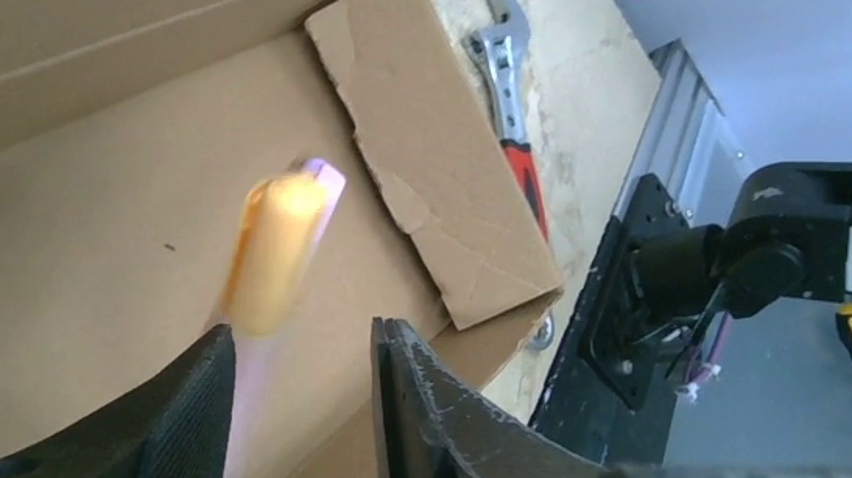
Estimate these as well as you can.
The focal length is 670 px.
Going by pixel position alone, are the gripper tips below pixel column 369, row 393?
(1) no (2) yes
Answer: 1
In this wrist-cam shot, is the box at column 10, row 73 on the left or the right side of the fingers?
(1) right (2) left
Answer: 2
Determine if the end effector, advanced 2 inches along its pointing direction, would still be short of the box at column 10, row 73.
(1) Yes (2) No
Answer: 1
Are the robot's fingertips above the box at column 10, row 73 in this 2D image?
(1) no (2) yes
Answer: 1
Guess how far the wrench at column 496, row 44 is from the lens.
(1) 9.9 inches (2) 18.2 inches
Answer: 2
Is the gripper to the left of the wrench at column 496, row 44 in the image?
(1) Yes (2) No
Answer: 1
